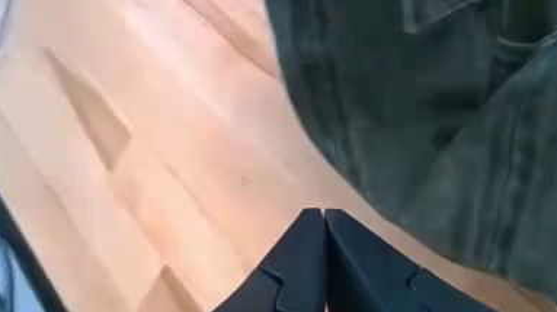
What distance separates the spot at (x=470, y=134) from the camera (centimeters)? 16.3 cm.
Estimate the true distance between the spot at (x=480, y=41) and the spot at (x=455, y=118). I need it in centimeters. 2.7 cm.
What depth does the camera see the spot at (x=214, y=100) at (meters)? 0.249 m.
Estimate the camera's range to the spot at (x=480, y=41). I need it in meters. 0.155 m.
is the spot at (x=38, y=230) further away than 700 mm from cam No.
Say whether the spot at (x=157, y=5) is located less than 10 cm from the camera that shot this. No.
